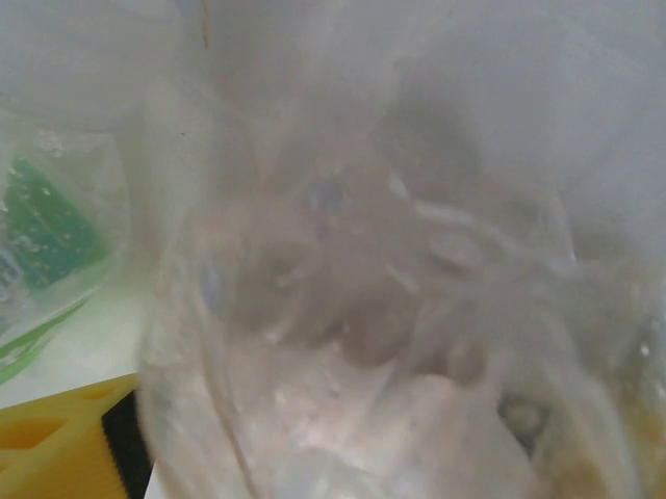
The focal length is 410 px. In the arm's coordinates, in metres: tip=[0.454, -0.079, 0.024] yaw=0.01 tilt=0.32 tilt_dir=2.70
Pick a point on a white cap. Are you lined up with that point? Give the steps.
White cap: pixel (79, 59)
Going straight down, the gripper lands at: (336, 395)
Offset right in the image ≈ -0.063 m
Offset up in the image ≈ 0.073 m
Image right, in the arm's axes = (cos(yaw), sin(yaw)) = (cos(0.01), sin(0.01)) = (1.000, 0.010)
Image up, in the arm's axes = (-sin(yaw), cos(yaw)) = (-0.010, 1.000)
Move = offset right × image right + offset up × image up = -0.063 × (1.000, 0.010) + 0.073 × (-0.010, 1.000) = (-0.064, 0.072) m
Goal = tip + move = (0.454, -0.079) + (-0.064, 0.072) = (0.390, -0.007) m
Distance to move = √((-0.064)² + 0.072²) = 0.096 m
Lined up (within 0.02 m)? 0.096 ≥ 0.02, so no
